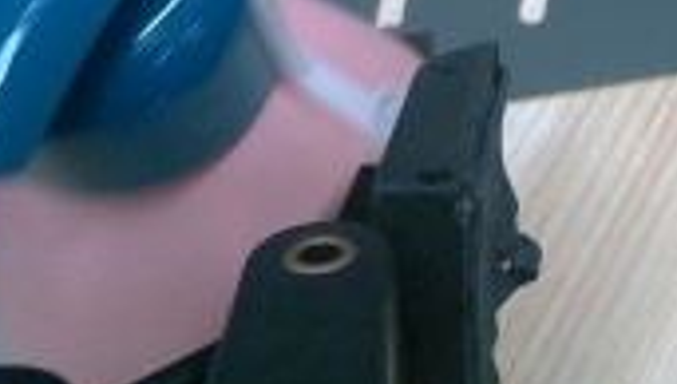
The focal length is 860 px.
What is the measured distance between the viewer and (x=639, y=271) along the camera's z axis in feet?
0.665

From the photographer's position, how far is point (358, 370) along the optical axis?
63 mm

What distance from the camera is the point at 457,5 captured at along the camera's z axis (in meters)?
0.240

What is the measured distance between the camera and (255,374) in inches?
2.53

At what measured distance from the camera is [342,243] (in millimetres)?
78

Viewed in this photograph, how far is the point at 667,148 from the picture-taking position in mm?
213

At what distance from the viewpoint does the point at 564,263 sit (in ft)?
0.680

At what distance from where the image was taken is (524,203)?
21.5 cm

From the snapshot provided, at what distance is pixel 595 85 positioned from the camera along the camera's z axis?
0.222m
